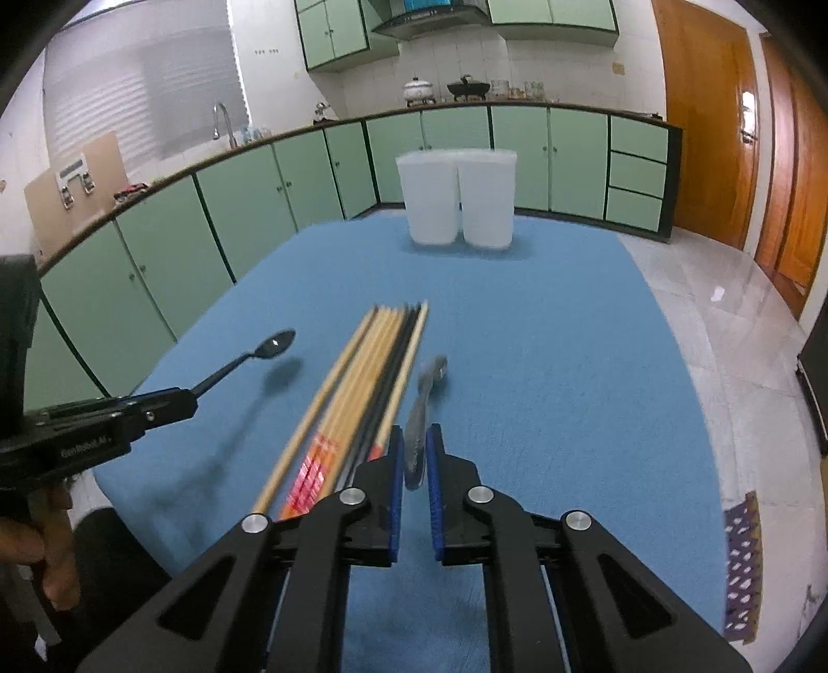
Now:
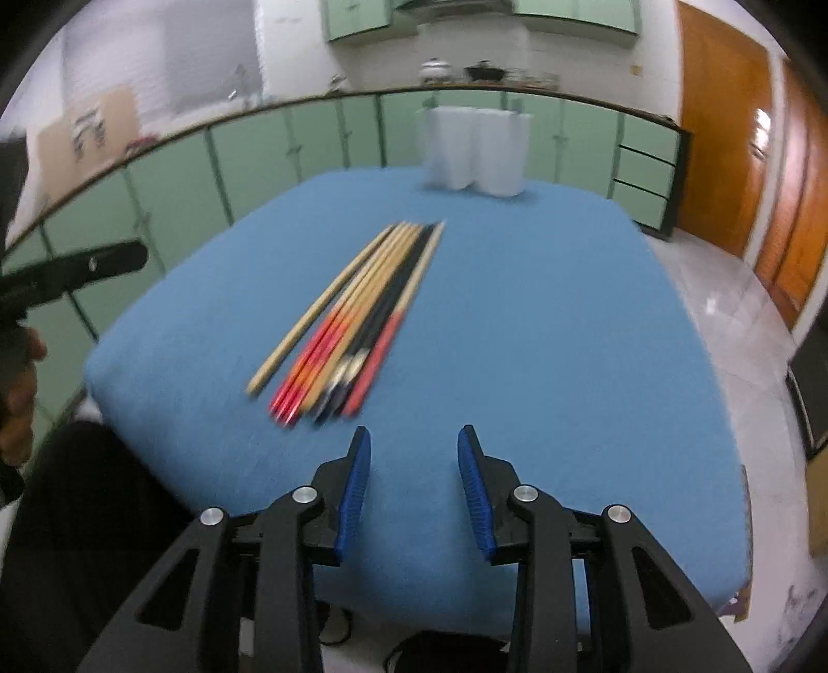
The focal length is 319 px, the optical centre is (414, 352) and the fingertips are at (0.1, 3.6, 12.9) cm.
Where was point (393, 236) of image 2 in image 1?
[377, 324]
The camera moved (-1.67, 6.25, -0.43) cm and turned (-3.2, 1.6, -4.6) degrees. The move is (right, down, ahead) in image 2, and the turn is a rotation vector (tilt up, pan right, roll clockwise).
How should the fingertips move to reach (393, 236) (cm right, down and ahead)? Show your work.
Same point in image 1: (377, 324)
Lens distortion: too large to triangulate
Depth by eye ≈ 29.5 cm
Right of the camera ≈ -2.0 cm
Down from the camera ≈ -11.3 cm
Offset = (right, down, depth) - fingertips = (-2.0, -11.3, 29.5) - (0.1, 3.6, 12.9) = (-2.1, -14.9, 16.6) cm
Between the fingers? no
